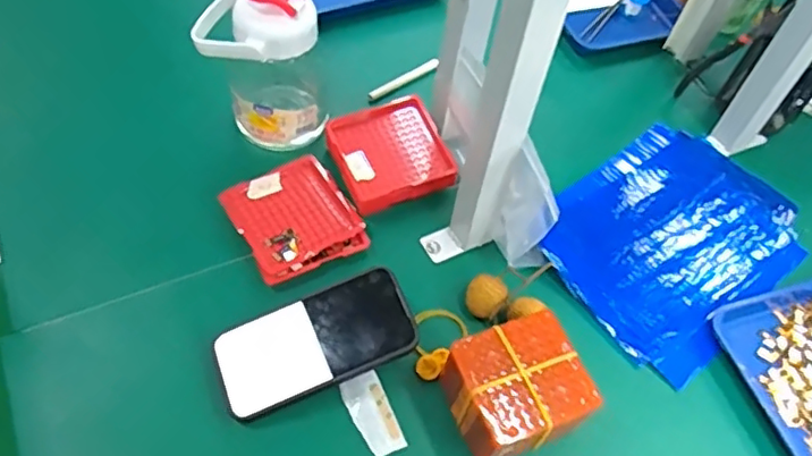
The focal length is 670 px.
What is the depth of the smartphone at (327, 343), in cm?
54.2
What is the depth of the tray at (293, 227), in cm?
62.2
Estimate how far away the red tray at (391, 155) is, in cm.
66.4
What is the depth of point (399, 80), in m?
0.74
